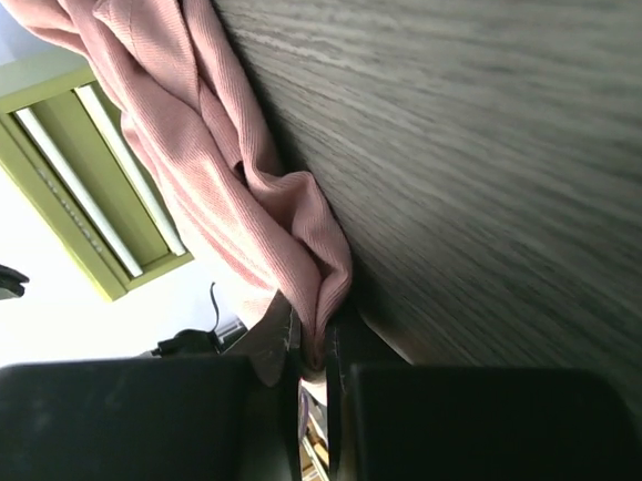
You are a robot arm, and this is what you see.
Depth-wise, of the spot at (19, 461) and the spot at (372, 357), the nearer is the spot at (19, 461).
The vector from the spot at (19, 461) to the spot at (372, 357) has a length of 6.4 cm.
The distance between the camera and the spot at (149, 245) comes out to 57.6 cm.
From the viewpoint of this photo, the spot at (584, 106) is 3.7 cm away.
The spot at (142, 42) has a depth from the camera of 13.2 cm.
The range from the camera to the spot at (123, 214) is 53.6 cm.
